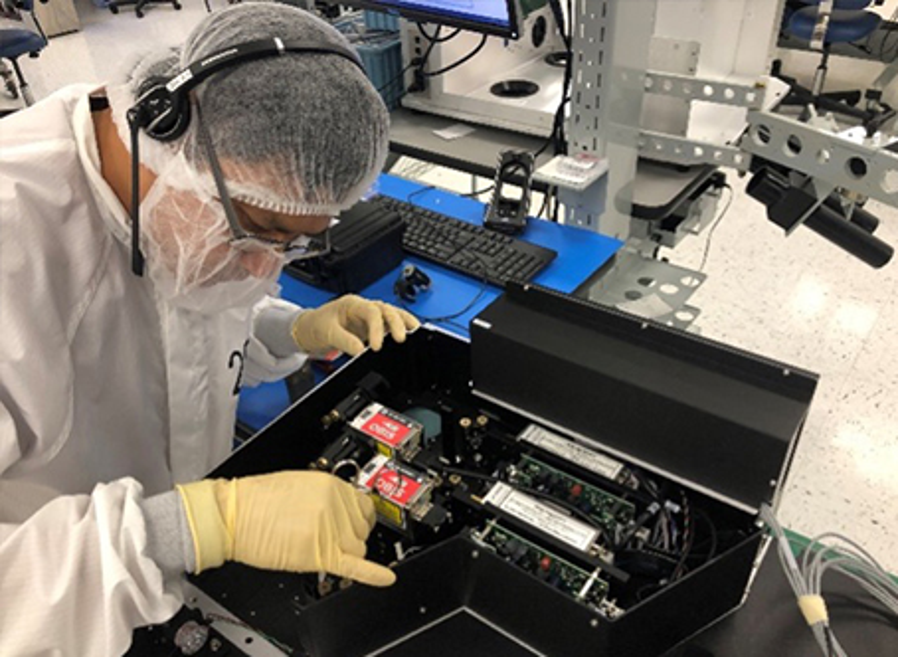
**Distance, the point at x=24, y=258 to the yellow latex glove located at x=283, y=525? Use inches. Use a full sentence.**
Between the point at x=24, y=258 and the yellow latex glove located at x=283, y=525, the distance is 13.7 inches.

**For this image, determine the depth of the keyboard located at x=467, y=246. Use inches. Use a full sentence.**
The keyboard located at x=467, y=246 appears at a camera distance of 59.0 inches.

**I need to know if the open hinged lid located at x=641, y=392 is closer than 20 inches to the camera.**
no

